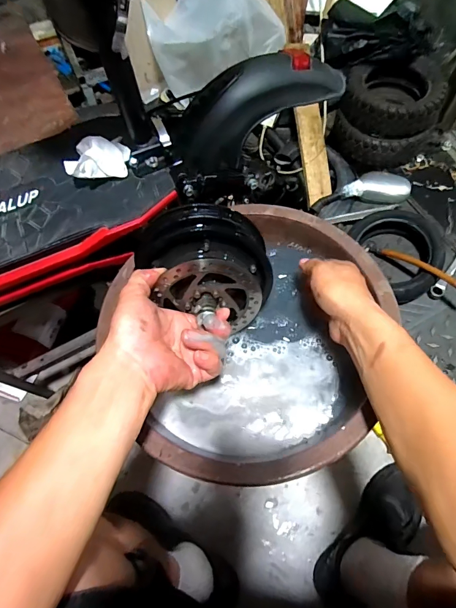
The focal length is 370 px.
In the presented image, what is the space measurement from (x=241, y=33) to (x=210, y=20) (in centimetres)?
10.4

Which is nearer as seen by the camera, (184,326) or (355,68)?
(184,326)

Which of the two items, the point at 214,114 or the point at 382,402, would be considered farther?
the point at 214,114

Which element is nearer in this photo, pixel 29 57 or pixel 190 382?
pixel 190 382

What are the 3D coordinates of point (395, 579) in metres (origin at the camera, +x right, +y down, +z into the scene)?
(0.249, 0.408, 0.559)

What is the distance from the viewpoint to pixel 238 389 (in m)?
0.490

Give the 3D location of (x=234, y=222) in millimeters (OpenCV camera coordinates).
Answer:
(8, -103, 469)

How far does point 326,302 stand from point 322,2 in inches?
40.78

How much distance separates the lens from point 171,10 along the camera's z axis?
0.975 m

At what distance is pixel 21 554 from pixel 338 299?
0.348m

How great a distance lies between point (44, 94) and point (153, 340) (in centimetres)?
65.4

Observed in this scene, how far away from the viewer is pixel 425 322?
34.61 inches

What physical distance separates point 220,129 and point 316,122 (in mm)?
571

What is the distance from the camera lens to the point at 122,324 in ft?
1.185

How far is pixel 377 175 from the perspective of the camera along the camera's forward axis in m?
0.999

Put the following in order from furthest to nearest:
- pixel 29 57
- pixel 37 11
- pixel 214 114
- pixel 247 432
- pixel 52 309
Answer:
pixel 37 11 → pixel 52 309 → pixel 29 57 → pixel 214 114 → pixel 247 432

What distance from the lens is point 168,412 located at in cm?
47.2

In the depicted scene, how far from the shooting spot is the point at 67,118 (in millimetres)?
732

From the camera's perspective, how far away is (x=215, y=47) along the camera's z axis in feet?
3.221

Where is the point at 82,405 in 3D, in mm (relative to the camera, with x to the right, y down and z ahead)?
(-126, 87, 329)

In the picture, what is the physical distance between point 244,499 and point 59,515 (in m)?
0.559

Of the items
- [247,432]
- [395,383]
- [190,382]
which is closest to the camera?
[395,383]

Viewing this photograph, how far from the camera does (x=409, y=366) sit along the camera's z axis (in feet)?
1.104
